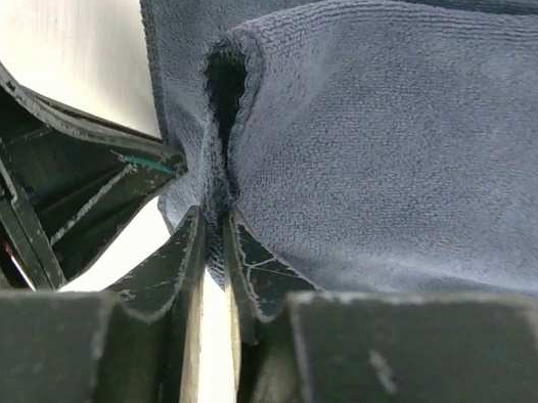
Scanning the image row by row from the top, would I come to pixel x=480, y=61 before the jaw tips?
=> Yes.
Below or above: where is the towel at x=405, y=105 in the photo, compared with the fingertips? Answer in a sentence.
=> The towel at x=405, y=105 appears above the fingertips in the photo.
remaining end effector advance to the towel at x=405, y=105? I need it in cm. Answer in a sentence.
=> In the pointing direction, the distance still to close between the jaws and the towel at x=405, y=105 is 4.4 cm.
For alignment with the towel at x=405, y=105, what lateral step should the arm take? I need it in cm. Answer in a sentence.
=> The horizontal offset in the image from the tool tip to the towel at x=405, y=105 is 7.5 cm right.
